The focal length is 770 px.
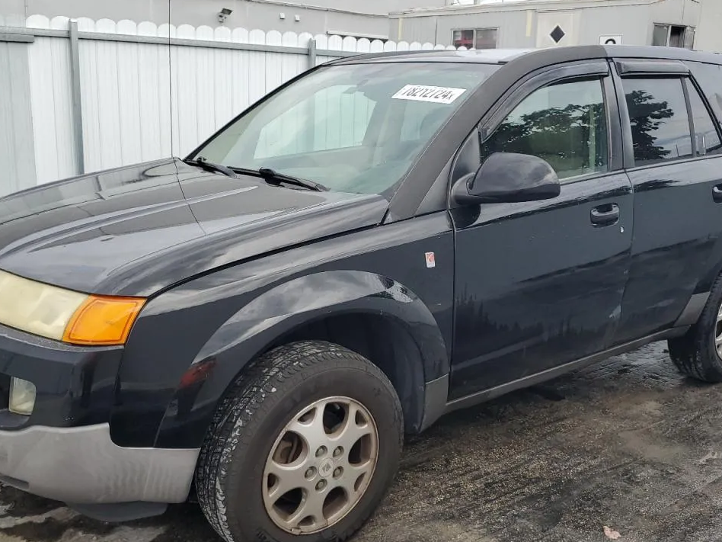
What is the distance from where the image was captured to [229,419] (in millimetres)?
2426

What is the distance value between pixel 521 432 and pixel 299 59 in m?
5.92

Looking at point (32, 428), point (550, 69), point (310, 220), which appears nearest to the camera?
point (32, 428)

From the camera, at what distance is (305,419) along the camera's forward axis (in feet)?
8.50

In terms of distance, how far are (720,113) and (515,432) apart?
6.87 ft

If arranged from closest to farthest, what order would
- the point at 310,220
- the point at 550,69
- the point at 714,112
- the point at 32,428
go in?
the point at 32,428, the point at 310,220, the point at 550,69, the point at 714,112

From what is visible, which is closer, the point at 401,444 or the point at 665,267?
the point at 401,444

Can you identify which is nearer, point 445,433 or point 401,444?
point 401,444

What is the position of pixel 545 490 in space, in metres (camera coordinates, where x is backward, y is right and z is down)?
(-3.33, 0.79, 0.94)

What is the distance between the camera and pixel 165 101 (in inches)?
306

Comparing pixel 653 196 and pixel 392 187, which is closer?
pixel 392 187

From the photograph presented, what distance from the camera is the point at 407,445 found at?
3704mm

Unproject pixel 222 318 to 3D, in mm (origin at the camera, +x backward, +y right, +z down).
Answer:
(-2381, -429, 146)

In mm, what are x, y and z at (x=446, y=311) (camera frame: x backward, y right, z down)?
(-2957, 327, 154)

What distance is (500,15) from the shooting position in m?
17.4

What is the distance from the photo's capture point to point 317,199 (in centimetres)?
285

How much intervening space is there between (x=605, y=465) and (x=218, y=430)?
1982 millimetres

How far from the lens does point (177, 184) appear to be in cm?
321

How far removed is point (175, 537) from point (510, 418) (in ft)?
6.24

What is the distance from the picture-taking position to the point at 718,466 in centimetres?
361

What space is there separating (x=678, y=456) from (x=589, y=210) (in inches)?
50.3

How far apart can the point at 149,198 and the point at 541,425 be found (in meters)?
2.28

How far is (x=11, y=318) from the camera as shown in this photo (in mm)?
2331
